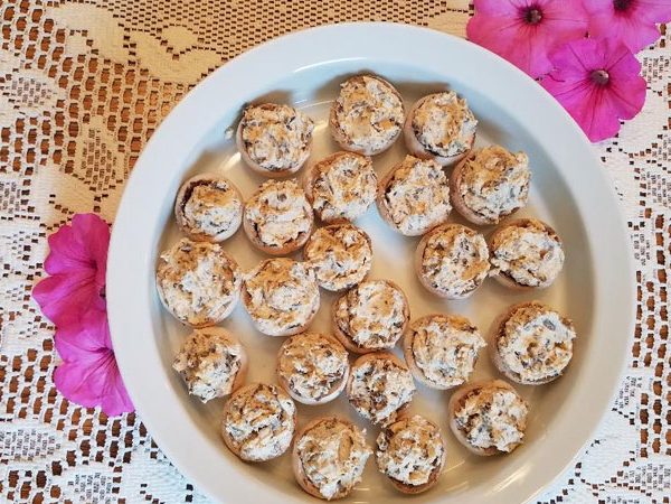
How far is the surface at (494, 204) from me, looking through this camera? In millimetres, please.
649
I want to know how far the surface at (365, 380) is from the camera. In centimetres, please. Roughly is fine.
64
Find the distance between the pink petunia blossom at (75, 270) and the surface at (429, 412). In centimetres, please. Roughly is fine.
21
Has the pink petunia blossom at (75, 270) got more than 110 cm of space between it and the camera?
no
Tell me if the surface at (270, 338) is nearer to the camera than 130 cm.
yes
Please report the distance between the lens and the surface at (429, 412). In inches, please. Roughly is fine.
26
